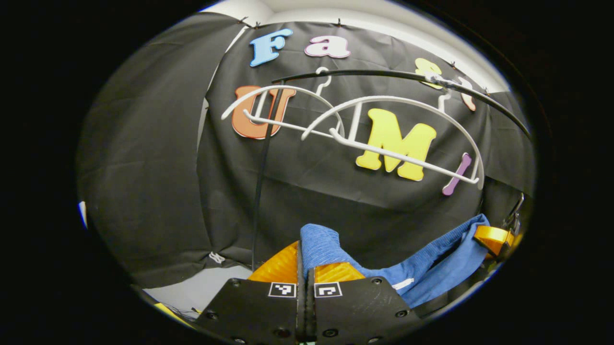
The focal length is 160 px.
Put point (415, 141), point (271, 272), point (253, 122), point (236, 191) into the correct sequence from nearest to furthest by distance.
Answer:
point (271, 272) → point (415, 141) → point (253, 122) → point (236, 191)

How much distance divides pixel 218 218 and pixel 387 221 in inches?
36.16

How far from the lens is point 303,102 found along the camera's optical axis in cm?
54.7

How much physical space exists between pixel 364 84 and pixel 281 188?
0.625m

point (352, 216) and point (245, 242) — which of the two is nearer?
point (352, 216)

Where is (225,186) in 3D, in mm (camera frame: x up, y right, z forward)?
(-58, -414, 711)

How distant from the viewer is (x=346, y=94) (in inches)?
20.60

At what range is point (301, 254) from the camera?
4.30 inches

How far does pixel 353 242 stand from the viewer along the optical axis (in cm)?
66.5

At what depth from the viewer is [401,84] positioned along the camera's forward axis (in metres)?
0.450

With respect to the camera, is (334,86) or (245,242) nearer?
(334,86)

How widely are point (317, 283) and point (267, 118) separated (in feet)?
2.129

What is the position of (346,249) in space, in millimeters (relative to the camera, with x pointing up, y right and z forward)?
(-424, 206, 681)

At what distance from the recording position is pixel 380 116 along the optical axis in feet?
1.640

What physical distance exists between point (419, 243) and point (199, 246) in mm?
1338

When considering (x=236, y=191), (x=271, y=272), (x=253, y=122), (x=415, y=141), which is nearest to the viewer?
(x=271, y=272)

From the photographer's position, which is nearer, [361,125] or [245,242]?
[361,125]

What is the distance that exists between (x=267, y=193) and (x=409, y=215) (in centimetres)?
68.2

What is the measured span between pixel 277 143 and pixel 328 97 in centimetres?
30.4

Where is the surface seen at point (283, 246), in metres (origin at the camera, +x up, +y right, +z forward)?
(-0.427, -0.123, 0.740)

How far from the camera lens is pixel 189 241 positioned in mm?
663

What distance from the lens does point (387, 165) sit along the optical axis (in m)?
0.551

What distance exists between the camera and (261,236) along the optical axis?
750 millimetres
